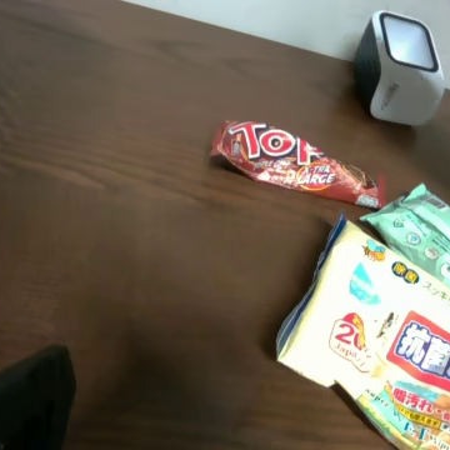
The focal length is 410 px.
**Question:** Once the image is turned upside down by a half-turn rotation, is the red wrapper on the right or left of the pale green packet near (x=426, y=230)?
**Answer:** Right.

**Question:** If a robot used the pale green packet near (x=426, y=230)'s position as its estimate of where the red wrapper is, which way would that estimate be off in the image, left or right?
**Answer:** Right.

